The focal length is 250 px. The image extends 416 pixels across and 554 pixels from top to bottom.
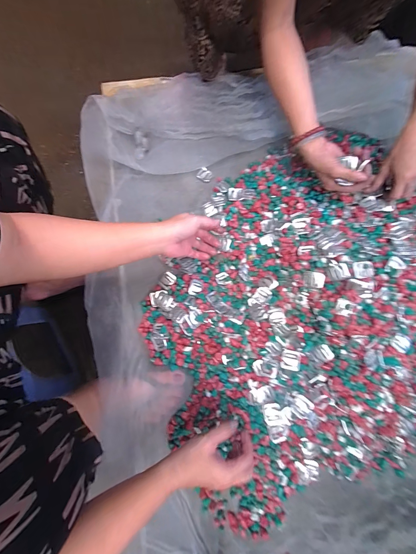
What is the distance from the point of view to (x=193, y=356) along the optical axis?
48.8cm

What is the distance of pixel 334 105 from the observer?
549mm

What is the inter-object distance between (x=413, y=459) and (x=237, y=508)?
339 mm

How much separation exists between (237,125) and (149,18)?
1001 millimetres

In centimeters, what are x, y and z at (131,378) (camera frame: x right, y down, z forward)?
(-14.1, 18.7, 46.0)

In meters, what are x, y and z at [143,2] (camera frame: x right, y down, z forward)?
(-0.274, -1.165, 1.062)

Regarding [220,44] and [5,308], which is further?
[220,44]

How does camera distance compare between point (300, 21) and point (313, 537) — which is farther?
point (300, 21)

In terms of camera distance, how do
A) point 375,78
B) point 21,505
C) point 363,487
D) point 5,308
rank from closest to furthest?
point 21,505
point 5,308
point 363,487
point 375,78

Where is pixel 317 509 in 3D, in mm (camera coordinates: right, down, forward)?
(190, 403, 433)

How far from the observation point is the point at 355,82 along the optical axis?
0.532 m

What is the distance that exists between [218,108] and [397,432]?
748mm

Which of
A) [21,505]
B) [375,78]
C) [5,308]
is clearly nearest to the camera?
[21,505]

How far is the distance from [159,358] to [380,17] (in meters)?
0.750

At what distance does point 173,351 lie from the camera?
49.8 cm

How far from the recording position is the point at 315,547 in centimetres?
41.2

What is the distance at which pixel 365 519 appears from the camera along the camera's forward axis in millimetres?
410

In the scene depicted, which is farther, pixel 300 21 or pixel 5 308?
pixel 300 21

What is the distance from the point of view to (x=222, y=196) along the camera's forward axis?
59.7 cm

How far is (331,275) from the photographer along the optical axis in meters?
0.484

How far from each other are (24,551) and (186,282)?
40.5 centimetres

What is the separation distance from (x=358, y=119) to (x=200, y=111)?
36.1 centimetres

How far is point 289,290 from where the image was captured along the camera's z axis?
51.6 cm
